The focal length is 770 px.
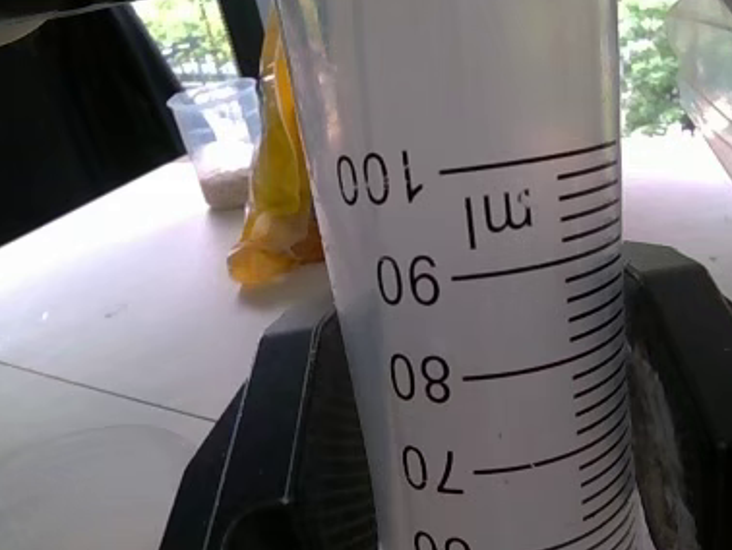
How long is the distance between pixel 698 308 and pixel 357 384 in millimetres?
36

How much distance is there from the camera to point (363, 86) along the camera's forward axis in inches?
2.83

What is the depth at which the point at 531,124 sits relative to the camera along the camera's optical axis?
71 millimetres

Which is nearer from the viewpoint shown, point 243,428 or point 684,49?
point 243,428

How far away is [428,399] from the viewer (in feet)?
0.26

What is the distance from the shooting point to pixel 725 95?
12.18 inches

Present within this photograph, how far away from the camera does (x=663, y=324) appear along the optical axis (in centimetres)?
7.1

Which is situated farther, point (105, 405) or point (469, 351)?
point (105, 405)

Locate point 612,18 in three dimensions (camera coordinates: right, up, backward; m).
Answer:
(0.025, 0.026, -0.075)

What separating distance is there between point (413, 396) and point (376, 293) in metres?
0.01

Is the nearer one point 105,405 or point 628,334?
point 628,334

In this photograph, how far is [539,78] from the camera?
0.07 m

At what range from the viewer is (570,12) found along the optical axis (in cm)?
7.1

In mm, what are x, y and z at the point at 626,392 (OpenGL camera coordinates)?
(28, -13, -82)

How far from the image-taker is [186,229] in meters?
0.62

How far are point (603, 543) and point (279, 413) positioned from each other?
0.04 m

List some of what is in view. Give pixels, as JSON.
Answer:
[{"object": "clear barrel", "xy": [471, 254]}]

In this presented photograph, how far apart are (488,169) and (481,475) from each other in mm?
32
